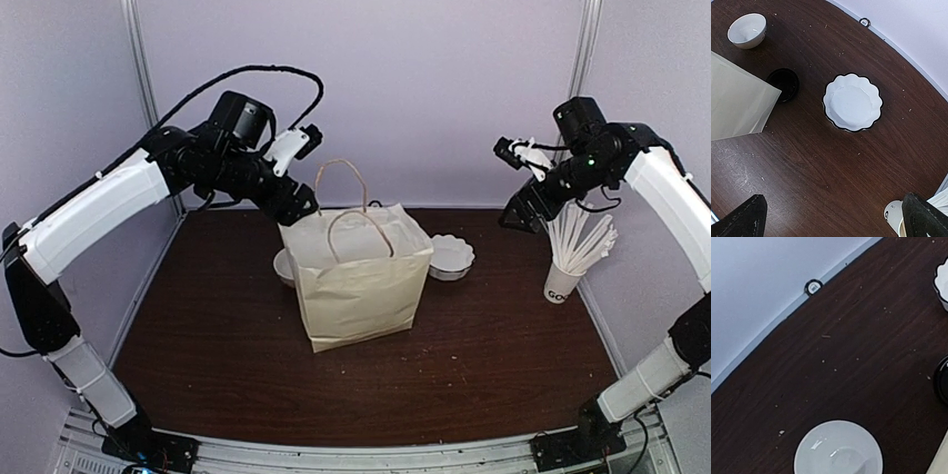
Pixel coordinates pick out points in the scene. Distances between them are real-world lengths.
Can you measure point column 728, row 289 to point column 856, row 358? Tell me briefly.

About 257 millimeters.

Would you say point column 926, row 246 is behind point column 738, row 248, depth-wise, from the camera's view? Answer yes or no.

Yes.

Depth estimate for point column 856, row 358, please. Tell me briefly.

462 millimeters.

How far into the scene is point column 728, row 289, counting from the camera? Answer in a sentence.

It's about 474 millimeters away.

Which of point column 824, row 430 and point column 780, row 322 is the camera farther from? Tell me briefly.

Point column 780, row 322.

How distant is point column 764, row 274 from point column 824, row 430? Tell me briefly.

Looks like 307 millimeters.

Camera-to-point column 764, row 274 range? Tell me briefly.

Estimated at 503 millimeters.

